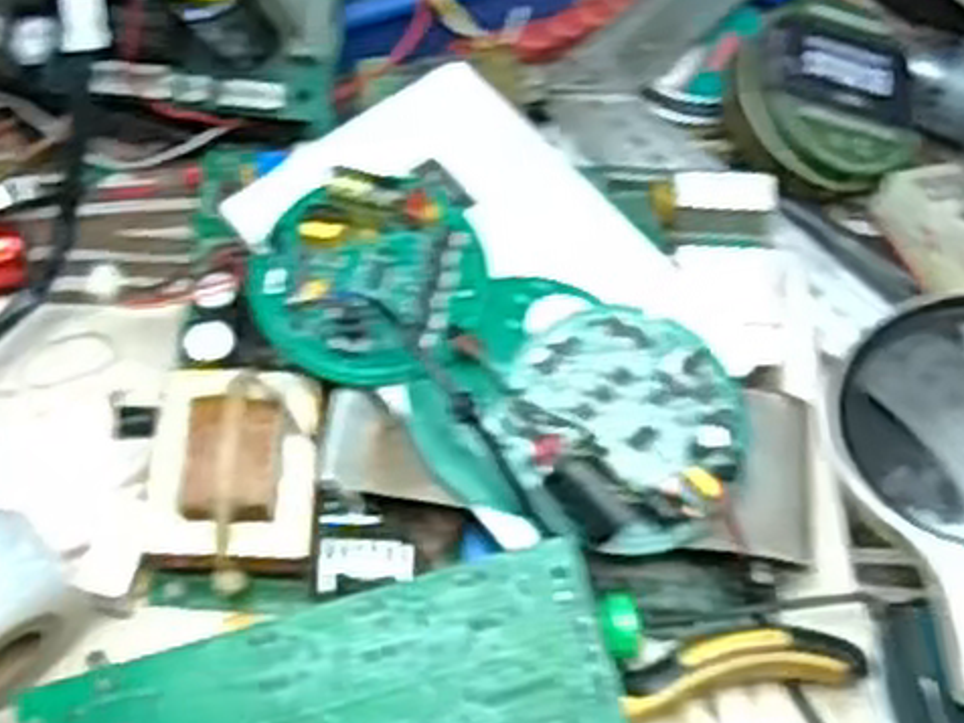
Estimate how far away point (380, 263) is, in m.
0.461
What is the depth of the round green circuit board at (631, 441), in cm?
45.5
